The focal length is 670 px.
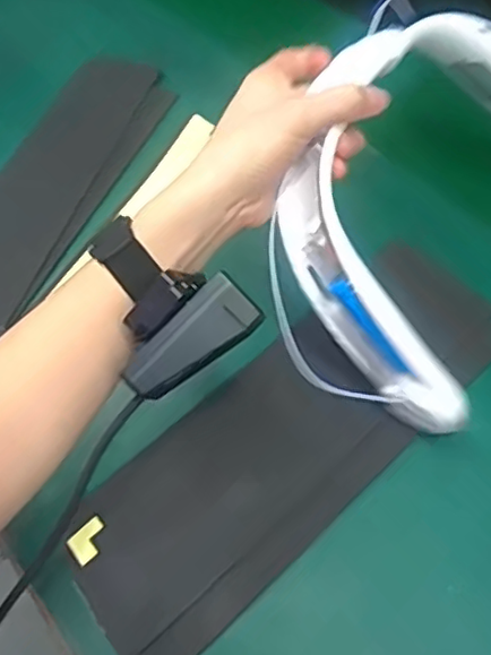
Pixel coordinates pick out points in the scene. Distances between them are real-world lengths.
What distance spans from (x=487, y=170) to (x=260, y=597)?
31.1 centimetres

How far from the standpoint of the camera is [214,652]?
37.7 cm

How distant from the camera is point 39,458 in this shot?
342 mm

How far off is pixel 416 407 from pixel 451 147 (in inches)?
7.70

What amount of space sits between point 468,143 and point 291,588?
12.29 inches

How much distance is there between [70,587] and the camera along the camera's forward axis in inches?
15.45

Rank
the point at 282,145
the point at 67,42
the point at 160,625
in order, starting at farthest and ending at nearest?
the point at 67,42 > the point at 160,625 > the point at 282,145

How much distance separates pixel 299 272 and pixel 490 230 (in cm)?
17.3

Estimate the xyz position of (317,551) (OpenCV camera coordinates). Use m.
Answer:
(0.041, 0.119, 0.393)

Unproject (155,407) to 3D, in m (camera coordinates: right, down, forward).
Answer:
(-0.057, 0.048, 0.451)

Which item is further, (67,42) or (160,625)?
(67,42)

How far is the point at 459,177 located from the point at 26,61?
42.8 centimetres

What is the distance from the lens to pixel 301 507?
0.400 meters

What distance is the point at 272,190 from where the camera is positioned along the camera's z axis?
34.1cm

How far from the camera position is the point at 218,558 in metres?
0.392

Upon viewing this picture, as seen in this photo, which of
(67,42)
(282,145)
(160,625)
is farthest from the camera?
(67,42)

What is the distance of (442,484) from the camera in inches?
15.94

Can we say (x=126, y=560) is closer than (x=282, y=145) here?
No

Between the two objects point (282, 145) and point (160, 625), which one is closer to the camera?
point (282, 145)

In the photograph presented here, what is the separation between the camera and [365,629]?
1.242ft

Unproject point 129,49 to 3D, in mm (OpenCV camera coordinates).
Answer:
(-112, -271, 623)

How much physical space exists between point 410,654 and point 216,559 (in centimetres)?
11.0

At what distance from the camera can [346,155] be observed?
0.332 metres
